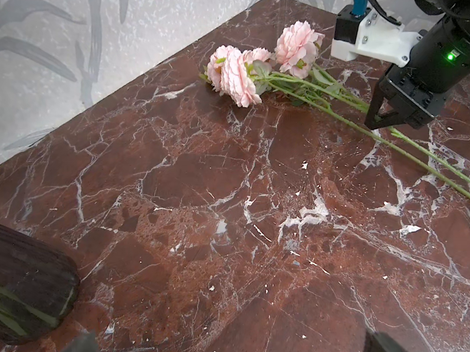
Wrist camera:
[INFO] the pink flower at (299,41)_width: 2.6 inches.
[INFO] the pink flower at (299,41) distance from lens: 16.3 inches.
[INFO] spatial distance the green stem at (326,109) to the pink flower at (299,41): 4.4 inches.
